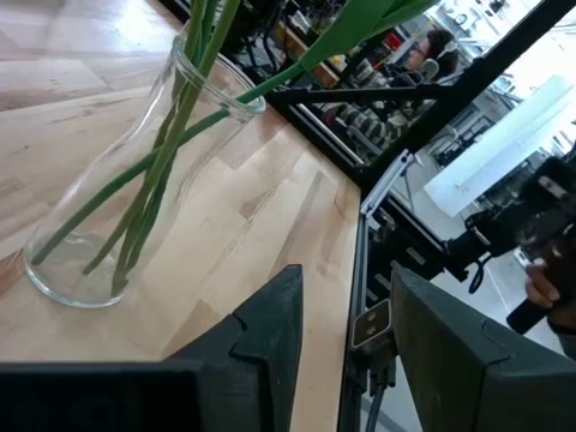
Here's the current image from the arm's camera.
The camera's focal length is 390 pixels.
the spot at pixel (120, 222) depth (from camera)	0.200 m
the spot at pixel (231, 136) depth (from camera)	0.179 m
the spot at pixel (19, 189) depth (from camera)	0.240 m
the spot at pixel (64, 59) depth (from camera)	0.367 m
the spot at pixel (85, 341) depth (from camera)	0.203 m
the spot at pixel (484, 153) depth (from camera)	4.082 m
